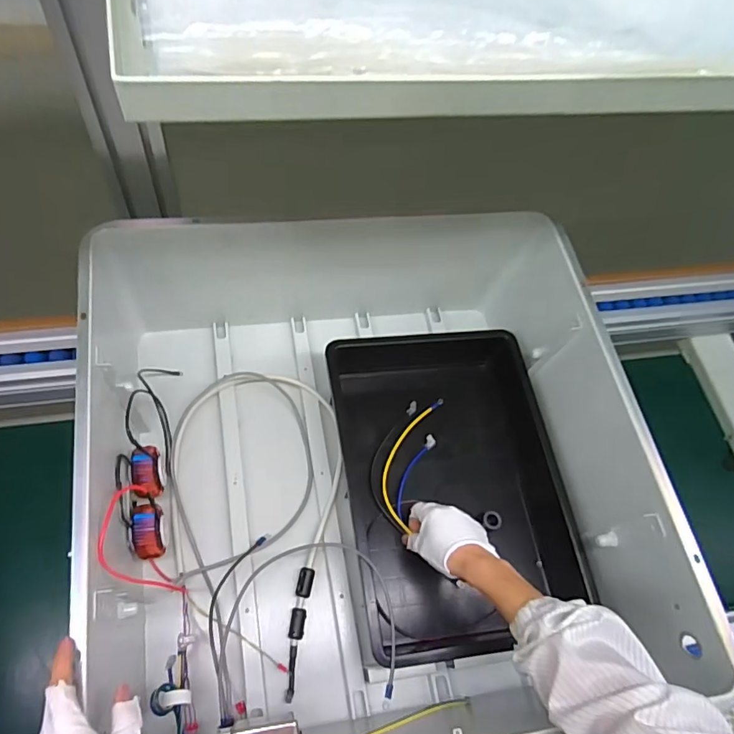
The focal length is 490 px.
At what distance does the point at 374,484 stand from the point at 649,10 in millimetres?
529

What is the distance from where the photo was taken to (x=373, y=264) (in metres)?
0.835

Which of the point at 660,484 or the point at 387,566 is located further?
the point at 387,566

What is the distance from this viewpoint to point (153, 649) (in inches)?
21.46

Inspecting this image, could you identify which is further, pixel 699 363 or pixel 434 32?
pixel 699 363

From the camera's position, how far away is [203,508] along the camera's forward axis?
63.7 cm

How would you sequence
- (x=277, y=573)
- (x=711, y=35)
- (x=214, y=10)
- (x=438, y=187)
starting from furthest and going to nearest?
(x=438, y=187) → (x=277, y=573) → (x=711, y=35) → (x=214, y=10)

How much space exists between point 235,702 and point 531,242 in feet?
2.394

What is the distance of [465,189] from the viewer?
247.6 centimetres

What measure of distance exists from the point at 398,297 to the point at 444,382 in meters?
0.176

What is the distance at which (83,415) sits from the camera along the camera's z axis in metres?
0.466

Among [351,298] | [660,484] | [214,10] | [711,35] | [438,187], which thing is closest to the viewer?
[214,10]

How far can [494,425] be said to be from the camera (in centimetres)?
77.1

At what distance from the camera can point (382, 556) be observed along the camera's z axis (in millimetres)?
641

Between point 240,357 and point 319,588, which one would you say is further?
point 240,357

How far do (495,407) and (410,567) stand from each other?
11.08 inches

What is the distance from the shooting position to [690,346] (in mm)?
1181

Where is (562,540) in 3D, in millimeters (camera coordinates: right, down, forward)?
(266, 247, 676)

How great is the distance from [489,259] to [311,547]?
1.687 ft

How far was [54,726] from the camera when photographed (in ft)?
1.018

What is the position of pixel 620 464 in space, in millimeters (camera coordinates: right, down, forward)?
(297, 124, 604)

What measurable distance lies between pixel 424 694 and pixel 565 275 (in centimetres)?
57.4

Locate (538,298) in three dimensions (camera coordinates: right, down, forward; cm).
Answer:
(23.9, -8.8, 75.4)
